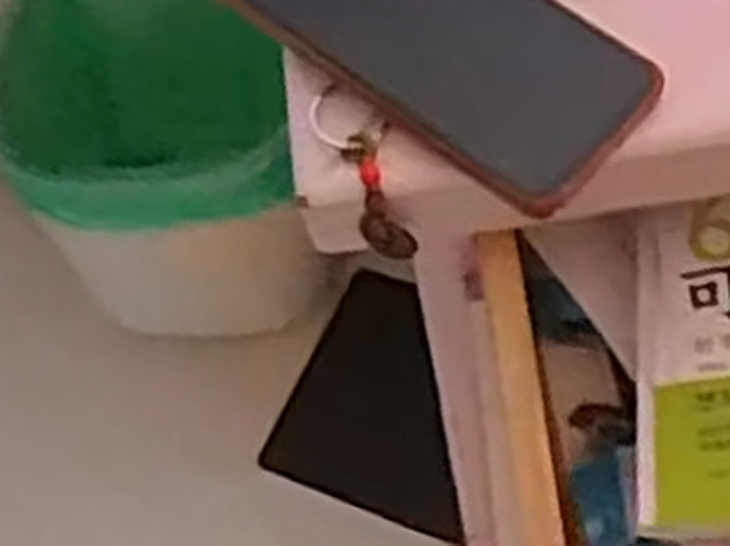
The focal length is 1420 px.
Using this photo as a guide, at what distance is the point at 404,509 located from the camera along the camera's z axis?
123.2 cm

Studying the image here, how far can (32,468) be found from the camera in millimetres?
1485

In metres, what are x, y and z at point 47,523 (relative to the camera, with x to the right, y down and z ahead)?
(-0.312, 0.246, 1.471)

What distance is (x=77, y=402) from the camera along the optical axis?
4.939 feet

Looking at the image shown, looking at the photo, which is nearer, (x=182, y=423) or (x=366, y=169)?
(x=366, y=169)

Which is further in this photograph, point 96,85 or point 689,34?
point 96,85

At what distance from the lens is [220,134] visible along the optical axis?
3.798ft

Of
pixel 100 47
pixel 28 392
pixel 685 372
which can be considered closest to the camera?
pixel 685 372

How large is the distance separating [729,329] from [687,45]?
122mm

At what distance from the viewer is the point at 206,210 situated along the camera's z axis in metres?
1.072

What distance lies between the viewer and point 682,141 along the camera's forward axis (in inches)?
19.74

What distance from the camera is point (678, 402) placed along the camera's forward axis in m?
0.549

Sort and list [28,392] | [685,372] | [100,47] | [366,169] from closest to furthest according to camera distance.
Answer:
[366,169], [685,372], [100,47], [28,392]

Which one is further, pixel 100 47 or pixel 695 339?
pixel 100 47

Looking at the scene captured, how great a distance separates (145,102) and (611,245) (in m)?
0.633

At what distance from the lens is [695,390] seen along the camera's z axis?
1.803ft

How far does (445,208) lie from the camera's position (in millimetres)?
522

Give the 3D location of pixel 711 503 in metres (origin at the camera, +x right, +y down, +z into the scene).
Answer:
(0.128, 0.085, 0.522)

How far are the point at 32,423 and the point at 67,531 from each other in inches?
4.52

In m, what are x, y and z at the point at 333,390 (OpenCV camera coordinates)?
(-0.026, 0.101, 1.252)

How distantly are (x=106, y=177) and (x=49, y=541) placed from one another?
0.532m

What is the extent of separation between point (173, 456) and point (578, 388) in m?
0.927

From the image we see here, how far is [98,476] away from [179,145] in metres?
0.480
